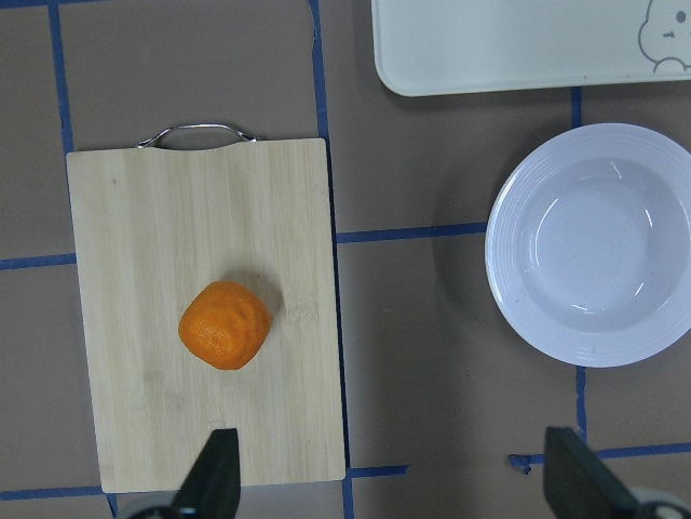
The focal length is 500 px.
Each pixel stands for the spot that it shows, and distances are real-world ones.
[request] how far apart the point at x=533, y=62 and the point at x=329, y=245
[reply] I'd say 0.26 meters.
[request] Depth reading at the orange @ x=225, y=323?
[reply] It's 0.43 meters away.
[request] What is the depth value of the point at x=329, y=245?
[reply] Its depth is about 0.47 meters.
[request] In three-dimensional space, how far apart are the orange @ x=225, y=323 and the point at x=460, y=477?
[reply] Estimated: 0.29 meters.
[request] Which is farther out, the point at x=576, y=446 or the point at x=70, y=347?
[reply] Probably the point at x=70, y=347.
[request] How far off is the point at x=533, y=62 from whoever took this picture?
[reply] The depth is 0.46 meters.
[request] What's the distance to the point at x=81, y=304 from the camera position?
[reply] I'd estimate 0.47 meters.
